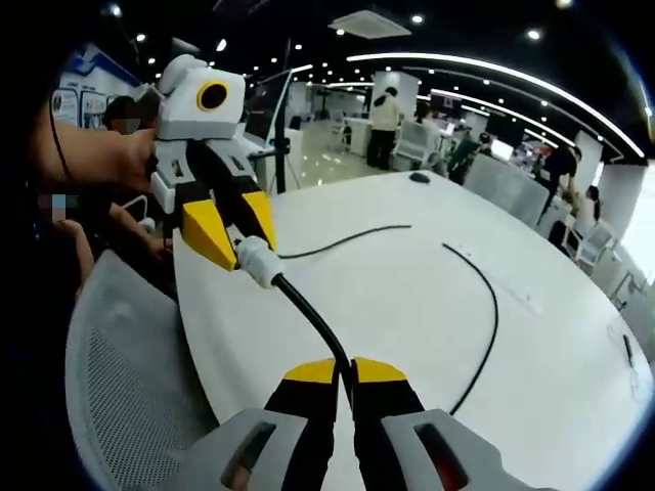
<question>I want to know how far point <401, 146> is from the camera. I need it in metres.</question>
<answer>Looks like 2.61 m.</answer>
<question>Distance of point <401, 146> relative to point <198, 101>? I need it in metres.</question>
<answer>Somewhere around 3.01 m.</answer>
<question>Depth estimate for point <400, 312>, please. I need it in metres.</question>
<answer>It's about 0.33 m away.</answer>
